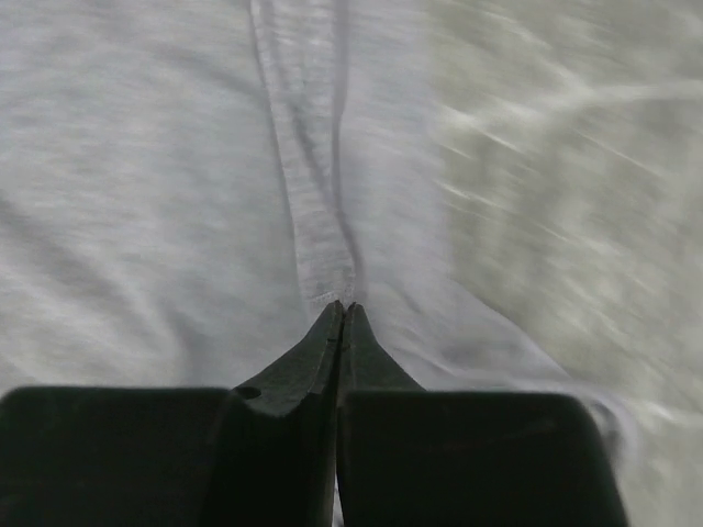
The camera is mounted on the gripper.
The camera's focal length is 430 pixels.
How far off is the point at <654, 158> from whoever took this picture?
Roughly 7.0 in
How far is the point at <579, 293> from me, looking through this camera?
Roughly 7.9 in
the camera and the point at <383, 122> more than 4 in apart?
Yes
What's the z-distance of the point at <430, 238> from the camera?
Roughly 7.1 in
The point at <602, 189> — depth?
Roughly 7.1 in
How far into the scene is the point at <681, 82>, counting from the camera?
Roughly 6.6 in
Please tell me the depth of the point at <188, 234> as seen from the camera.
Roughly 6.6 in
